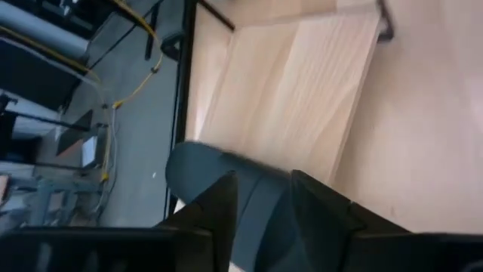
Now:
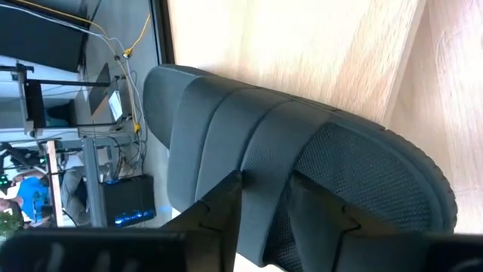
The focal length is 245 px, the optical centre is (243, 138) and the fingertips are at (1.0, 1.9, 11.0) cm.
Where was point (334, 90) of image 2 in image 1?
[306, 163]
